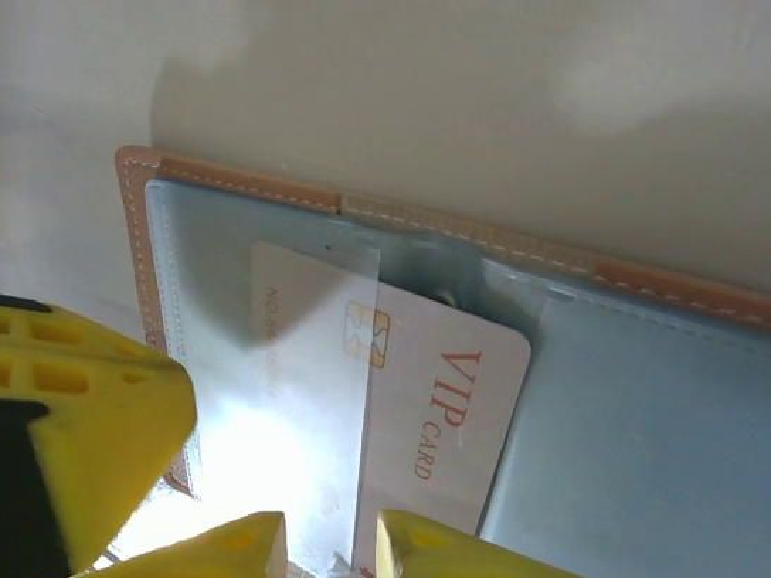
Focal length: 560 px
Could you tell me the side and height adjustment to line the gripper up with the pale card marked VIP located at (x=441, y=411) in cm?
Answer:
1.9 right / 1.7 up
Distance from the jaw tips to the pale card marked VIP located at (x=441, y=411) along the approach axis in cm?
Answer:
1.4
